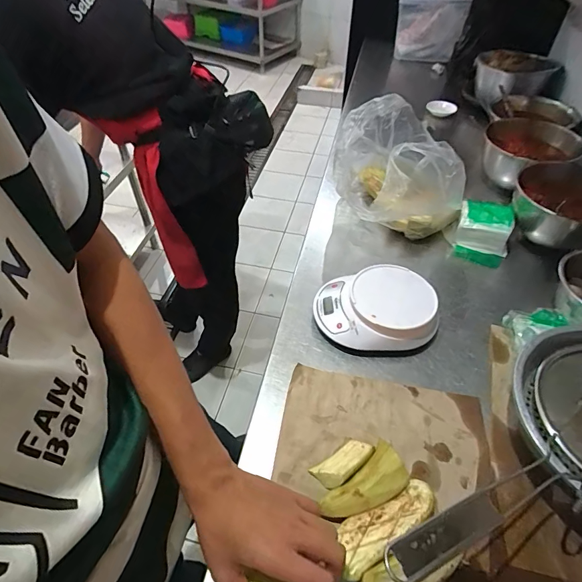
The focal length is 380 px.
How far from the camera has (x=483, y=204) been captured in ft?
2.677

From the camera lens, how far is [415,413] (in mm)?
542

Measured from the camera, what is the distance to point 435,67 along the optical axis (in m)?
1.587

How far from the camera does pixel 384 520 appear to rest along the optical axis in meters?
0.428

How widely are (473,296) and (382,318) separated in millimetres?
235

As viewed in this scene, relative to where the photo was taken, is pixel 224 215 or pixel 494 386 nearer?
pixel 494 386

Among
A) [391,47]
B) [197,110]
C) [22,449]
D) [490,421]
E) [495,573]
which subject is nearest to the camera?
[22,449]

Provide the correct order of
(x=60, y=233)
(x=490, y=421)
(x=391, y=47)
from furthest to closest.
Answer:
(x=391, y=47)
(x=490, y=421)
(x=60, y=233)

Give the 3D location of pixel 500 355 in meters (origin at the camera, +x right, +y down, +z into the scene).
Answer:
(0.334, 0.103, 0.611)

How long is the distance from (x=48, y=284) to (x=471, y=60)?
1519mm

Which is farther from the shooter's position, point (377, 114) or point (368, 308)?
point (377, 114)

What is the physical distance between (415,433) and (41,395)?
1.493 ft

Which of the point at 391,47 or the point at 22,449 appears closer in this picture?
the point at 22,449

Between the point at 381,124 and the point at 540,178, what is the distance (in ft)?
1.209

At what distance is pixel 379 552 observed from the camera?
396 mm

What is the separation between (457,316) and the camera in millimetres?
672

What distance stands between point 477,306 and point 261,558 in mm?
549

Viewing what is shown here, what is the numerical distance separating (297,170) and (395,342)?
2439 mm

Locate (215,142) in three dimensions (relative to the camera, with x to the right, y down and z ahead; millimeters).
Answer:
(-170, -336, 856)

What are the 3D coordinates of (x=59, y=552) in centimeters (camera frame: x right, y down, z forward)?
(-13.9, 15.7, 22.6)

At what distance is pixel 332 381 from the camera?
566mm

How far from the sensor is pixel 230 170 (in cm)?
89.4

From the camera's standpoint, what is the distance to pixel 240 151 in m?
0.881
